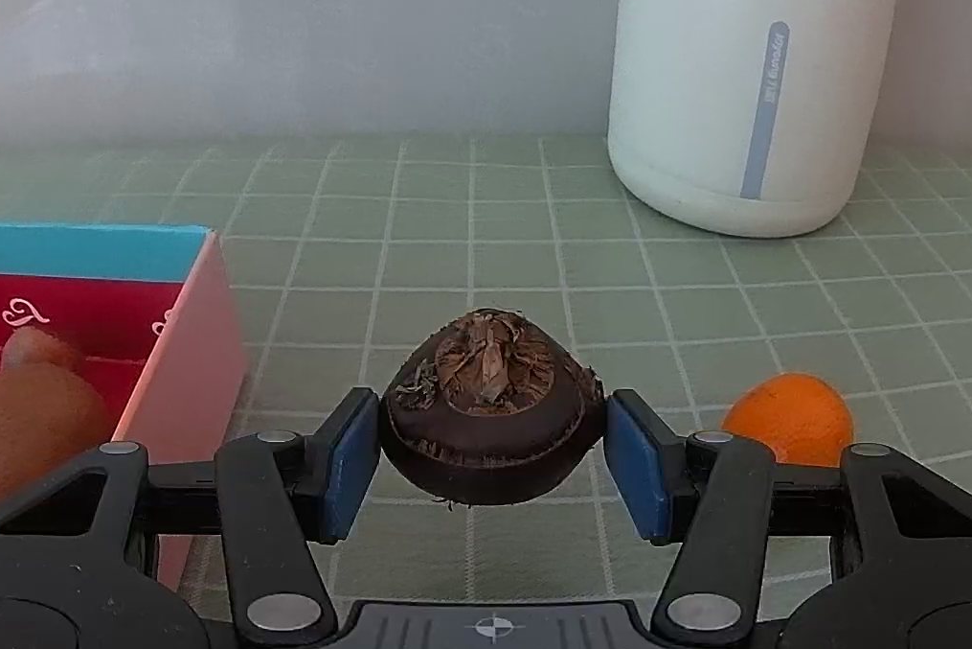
Input: After turning the image a quarter turn counterclockwise, would the small orange @ (795, 416) sit above or below the dark brown fruit @ (486, 416)? Format: JSON
Output: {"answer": "above"}
Input: If a scanner swept across the photo starting from its right edge, which would it reach first, the dark brown fruit @ (486, 416) or the small orange @ (795, 416)? Format: JSON
Output: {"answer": "the small orange"}
